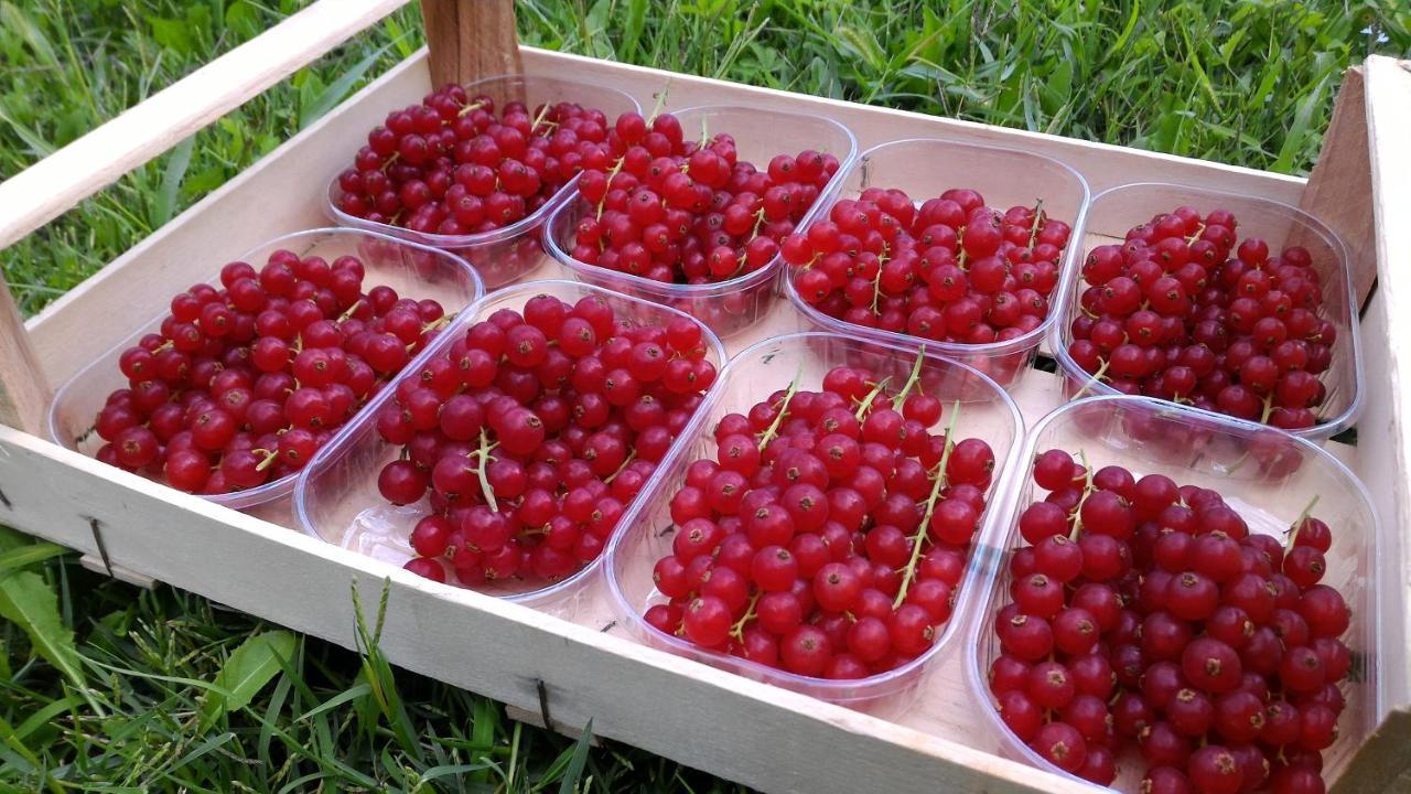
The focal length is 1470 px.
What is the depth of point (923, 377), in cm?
47.0
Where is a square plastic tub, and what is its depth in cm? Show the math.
Pixel: (366, 451)
Opposite edges: (315, 536), (675, 311)
Size in pixels = sqrt((675 - 315)^2 + (536 - 311)^2) = 425 px
Physical size ≈ 13.0 cm
Distance from the camera = focal length * physical size / size in pixels = 1470 * 13.0 / 425 = 45.0 cm
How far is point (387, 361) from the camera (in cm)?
46.5
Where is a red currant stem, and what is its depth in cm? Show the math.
Pixel: (928, 511)
Opposite edges: (896, 608), (958, 400)
Size in pixels = sqrt((958 - 896)^2 + (608 - 400)^2) = 217 px
Physical size ≈ 6.0 cm
Distance from the camera = focal length * physical size / size in pixels = 1470 * 6.0 / 217 = 40.6 cm
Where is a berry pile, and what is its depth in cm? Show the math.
Pixel: (1167, 636)
Opposite edges: (1014, 554), (1336, 729)
Size in pixels = sqrt((1336 - 1014)^2 + (729 - 554)^2) = 366 px
Physical size ≈ 9.2 cm
Distance from the camera = focal length * physical size / size in pixels = 1470 * 9.2 / 366 = 37.0 cm
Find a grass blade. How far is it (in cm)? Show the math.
Pixel: (246, 674)
Opposite edges: (200, 730), (287, 632)
Size in pixels = sqrt((287 - 200)^2 + (730 - 632)^2) = 131 px
Physical size ≈ 3.9 cm
Distance from the camera = focal length * physical size / size in pixels = 1470 * 3.9 / 131 = 43.8 cm
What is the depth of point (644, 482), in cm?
43.1
